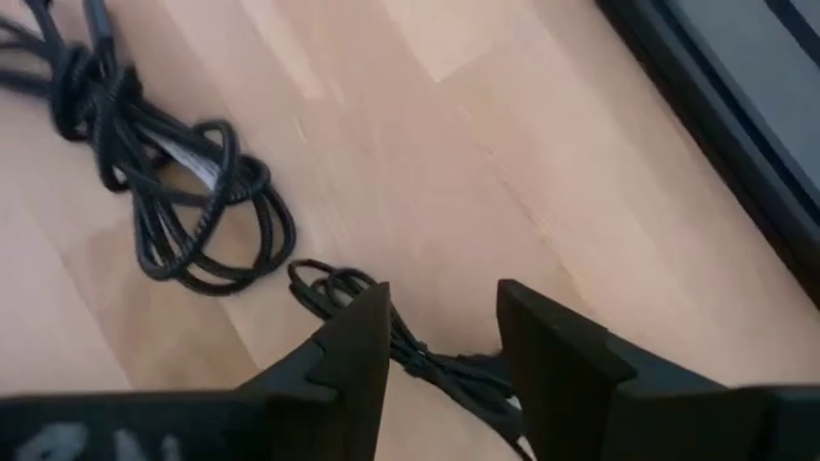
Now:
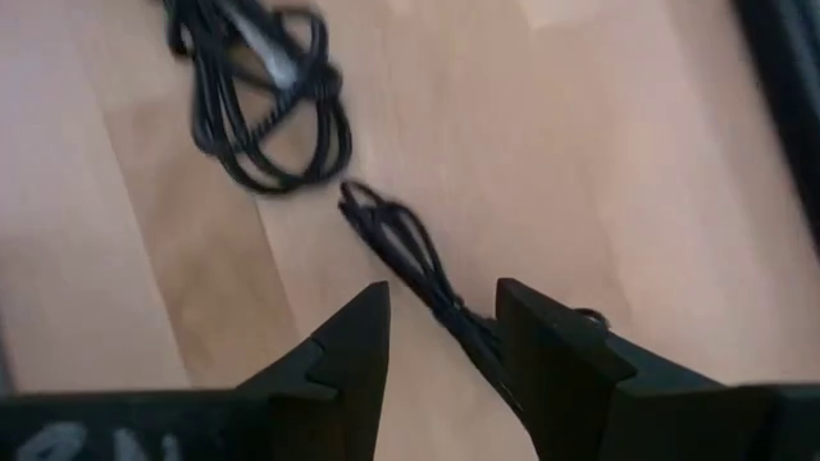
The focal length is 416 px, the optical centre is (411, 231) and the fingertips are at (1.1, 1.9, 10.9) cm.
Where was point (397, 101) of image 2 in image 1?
[328, 179]
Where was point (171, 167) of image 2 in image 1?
[132, 289]
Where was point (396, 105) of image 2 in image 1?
[328, 183]
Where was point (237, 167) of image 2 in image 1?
[191, 277]
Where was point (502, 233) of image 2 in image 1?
[453, 275]
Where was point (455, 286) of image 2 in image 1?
[416, 335]
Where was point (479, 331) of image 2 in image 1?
[449, 372]
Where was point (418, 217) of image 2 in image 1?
[372, 278]
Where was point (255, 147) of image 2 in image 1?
[200, 254]
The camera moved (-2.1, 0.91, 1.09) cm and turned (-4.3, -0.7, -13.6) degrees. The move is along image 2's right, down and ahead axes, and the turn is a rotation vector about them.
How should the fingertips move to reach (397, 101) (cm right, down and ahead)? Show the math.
In image 1: (328, 179)
Lens distortion: small
Corrected for the turn = (328, 179) rotated by (4.3, 0.7, 13.6) degrees = (351, 130)
Disparity in x = 351 - 397 = -46 px
Pixels from centre = 351 - 411 = -60 px
Depth = (focal length * move right - pixels from centre * move ahead) / disparity = (416 * (-2.1) - (-60) * 1.09) / (-46) = (-873.6 - (-65.4)) / (-46) = -808.2 / (-46) = 17.6 cm
Right of the camera = (x - centre x) * depth / focal length = (397 - 411) * 17.6 / 416 = -0.6 cm
Down from the camera = (y - centre y) * depth / focal length = (101 - 231) * 17.6 / 416 = -5.5 cm
Offset = (right, down, depth) - fingertips = (-0.6, -5.5, 17.6) - (1.1, 1.9, 10.9) = (-1.7, -7.4, 6.7) cm
Is that point where the fingertips would close? no
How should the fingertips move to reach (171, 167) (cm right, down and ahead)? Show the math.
In image 1: (132, 289)
Lens distortion: small
Corrected for the turn = (132, 289) rotated by (4.3, 0.7, 13.6) degrees = (138, 192)
Disparity in x = 138 - 171 = -33 px
Pixels from centre = 138 - 411 = -273 px
Depth = (focal length * move right - pixels from centre * move ahead) / disparity = (416 * (-2.1) - (-273) * 1.09) / (-33) = (-873.6 - (-297.57)) / (-33) = -576.03 / (-33) = 17.5 cm
Right of the camera = (x - centre x) * depth / focal length = (171 - 411) * 17.5 / 416 = -10.1 cm
Down from the camera = (y - centre y) * depth / focal length = (167 - 231) * 17.5 / 416 = -2.7 cm
Offset = (right, down, depth) - fingertips = (-10.1, -2.7, 17.5) - (1.1, 1.9, 10.9) = (-11.2, -4.6, 6.6) cm
Is that point where the fingertips would close? no
